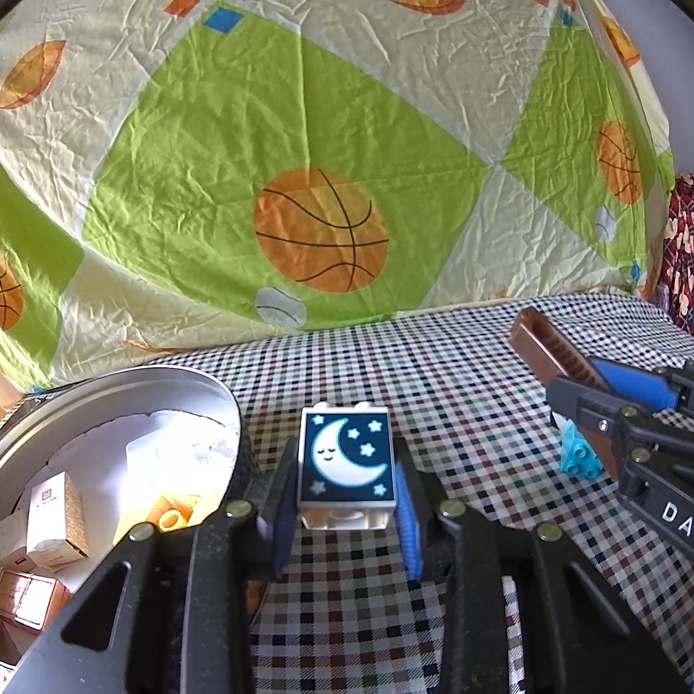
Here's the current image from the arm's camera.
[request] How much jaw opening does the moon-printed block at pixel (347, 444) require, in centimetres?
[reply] 3.0 cm.
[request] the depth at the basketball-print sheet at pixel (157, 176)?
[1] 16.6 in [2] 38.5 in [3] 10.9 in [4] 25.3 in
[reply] [3]
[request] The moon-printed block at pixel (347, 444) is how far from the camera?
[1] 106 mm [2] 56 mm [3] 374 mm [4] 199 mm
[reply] [1]
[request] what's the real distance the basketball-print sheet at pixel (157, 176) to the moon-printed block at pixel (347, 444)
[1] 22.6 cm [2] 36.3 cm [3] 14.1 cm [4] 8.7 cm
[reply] [2]
